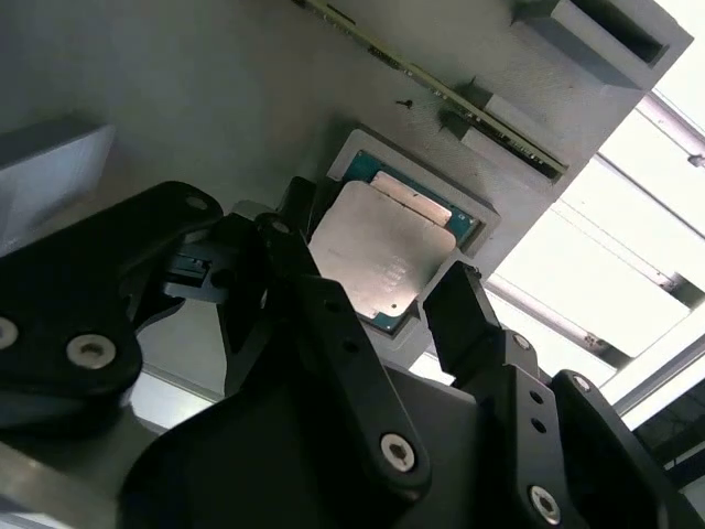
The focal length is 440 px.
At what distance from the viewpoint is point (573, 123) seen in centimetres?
14.0

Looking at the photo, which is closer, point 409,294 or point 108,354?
point 108,354

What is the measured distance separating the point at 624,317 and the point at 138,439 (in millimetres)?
191

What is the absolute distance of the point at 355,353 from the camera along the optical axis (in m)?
0.08

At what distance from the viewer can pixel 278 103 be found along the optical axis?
13.9 cm

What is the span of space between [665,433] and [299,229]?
1687 mm

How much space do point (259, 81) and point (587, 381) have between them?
0.424ft

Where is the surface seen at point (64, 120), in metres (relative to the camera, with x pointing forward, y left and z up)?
(0.138, 0.091, 0.045)

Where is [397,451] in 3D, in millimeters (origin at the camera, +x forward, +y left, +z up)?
(64, -7, -28)

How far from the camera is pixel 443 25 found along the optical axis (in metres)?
0.13

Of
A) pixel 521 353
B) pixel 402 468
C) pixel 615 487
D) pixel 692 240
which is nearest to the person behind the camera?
pixel 402 468

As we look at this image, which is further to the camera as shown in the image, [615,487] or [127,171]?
[127,171]

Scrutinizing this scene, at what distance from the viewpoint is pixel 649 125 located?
148 mm

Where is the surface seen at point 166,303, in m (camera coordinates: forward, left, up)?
(0.099, 0.042, -0.010)

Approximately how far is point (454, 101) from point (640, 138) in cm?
7.8

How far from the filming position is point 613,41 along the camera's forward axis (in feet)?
0.36

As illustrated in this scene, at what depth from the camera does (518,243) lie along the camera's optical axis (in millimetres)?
161

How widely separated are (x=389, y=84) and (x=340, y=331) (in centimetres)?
8.7

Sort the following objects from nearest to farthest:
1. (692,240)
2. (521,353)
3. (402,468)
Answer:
1. (402,468)
2. (521,353)
3. (692,240)

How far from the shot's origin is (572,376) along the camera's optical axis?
0.371ft

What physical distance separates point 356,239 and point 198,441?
0.09 m

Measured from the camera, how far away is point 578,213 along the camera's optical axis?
16.3cm

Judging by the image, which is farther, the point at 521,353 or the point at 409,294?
the point at 409,294
